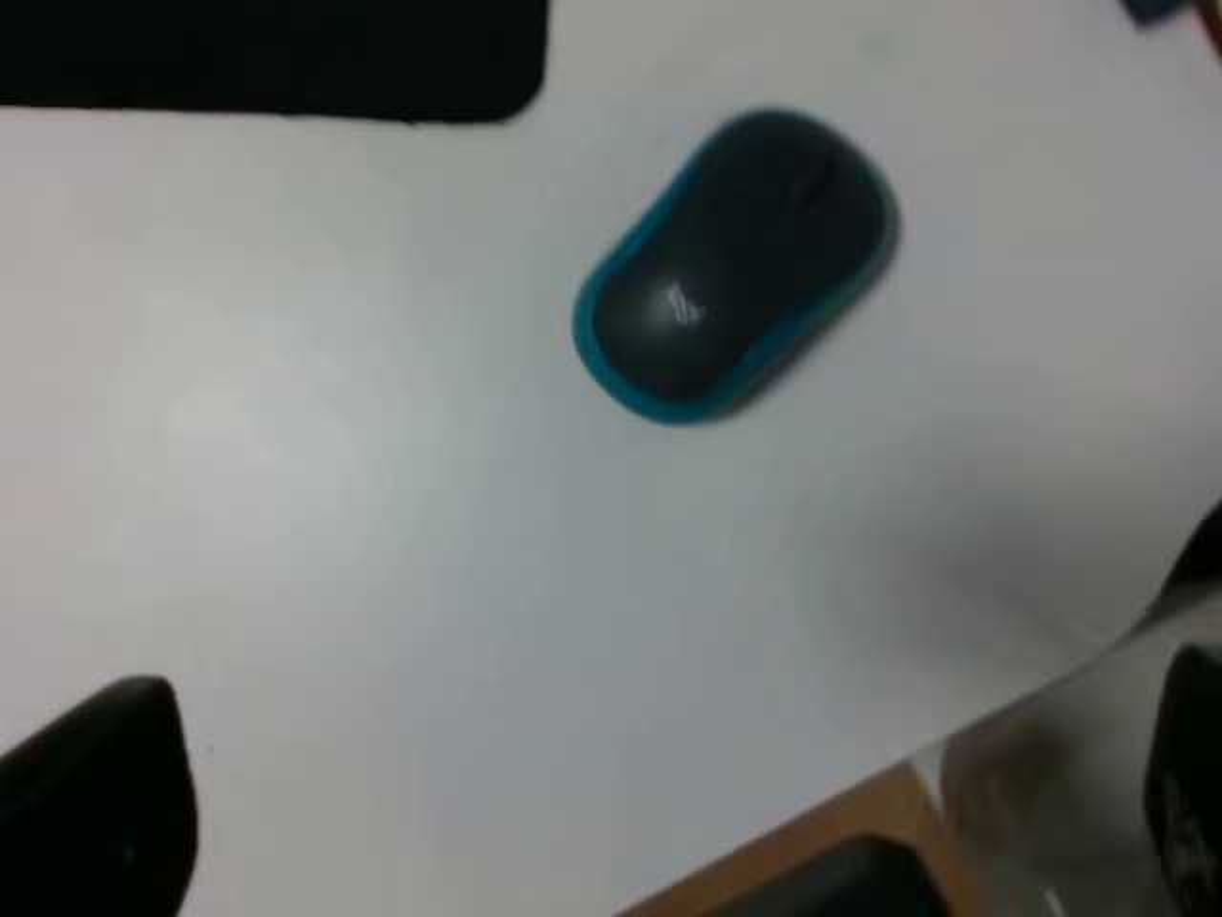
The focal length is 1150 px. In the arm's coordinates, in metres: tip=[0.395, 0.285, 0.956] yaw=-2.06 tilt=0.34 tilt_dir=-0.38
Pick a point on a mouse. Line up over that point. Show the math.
Mouse: pixel (770, 230)
Going straight down, the gripper lands at: (659, 520)
Offset right in the picture ≈ 0.031 m
Offset up in the picture ≈ 0.081 m
Picture right, in the arm's axes = (cos(yaw), sin(yaw)) = (cos(-2.06), sin(-2.06)) = (-0.470, -0.883)
Picture up, in the arm's axes = (-sin(yaw), cos(yaw)) = (0.883, -0.470)
Move = offset right × picture right + offset up × picture up = 0.031 × (-0.470, -0.883) + 0.081 × (0.883, -0.470) = (0.057, -0.065) m
Target = tip + move = (0.395, 0.285) + (0.057, -0.065) = (0.452, 0.220) m
Distance to move = √(0.057² + (-0.065)²) = 0.086 m
Already lined up (within 0.02 m)? 0.086 ≥ 0.02, so no
